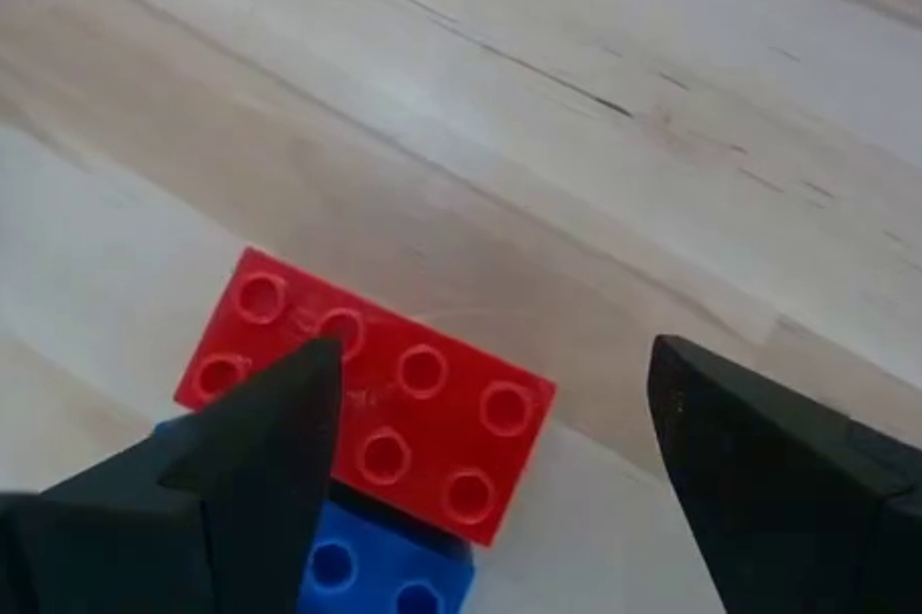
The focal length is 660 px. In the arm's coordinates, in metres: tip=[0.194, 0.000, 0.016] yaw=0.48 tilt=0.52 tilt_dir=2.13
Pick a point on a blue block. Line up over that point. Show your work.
Blue block: at (375, 574)
Spot straight below the gripper: (498, 363)
Error right in the picture ~ -0.022 m
Error up in the picture ~ -0.036 m
Picture right, in the arm's axes = (cos(yaw), sin(yaw)) = (cos(0.48), sin(0.48)) = (0.887, 0.462)
Picture up, in the arm's axes = (-sin(yaw), cos(yaw)) = (-0.462, 0.887)
Move = error right * picture right + error up * picture up = -0.022 * (0.887, 0.462) + (-0.036) * (-0.462, 0.887) = (-0.003, -0.042) m
Target = tip + move = (0.194, 0.000) + (-0.003, -0.042) = (0.191, -0.042) m
Length of the move = sqrt((-0.003)**2 + (-0.042)**2) = 0.042 m
Lined up already (within 0.02 m)? 0.042 >= 0.02, so no
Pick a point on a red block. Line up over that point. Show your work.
Red block: at (442, 410)
Spot straight below the gripper: (498, 363)
Error right in the picture ~ -0.010 m
Error up in the picture ~ -0.008 m
Picture right, in the arm's axes = (cos(yaw), sin(yaw)) = (cos(0.48), sin(0.48)) = (0.887, 0.462)
Picture up, in the arm's axes = (-sin(yaw), cos(yaw)) = (-0.462, 0.887)
Move = error right * picture right + error up * picture up = -0.010 * (0.887, 0.462) + (-0.008) * (-0.462, 0.887) = (-0.005, -0.012) m
Target = tip + move = (0.194, 0.000) + (-0.005, -0.012) = (0.189, -0.012) m
Length of the move = sqrt((-0.005)**2 + (-0.012)**2) = 0.013 m
Lined up already (within 0.02 m)? 0.013 < 0.02, so yes
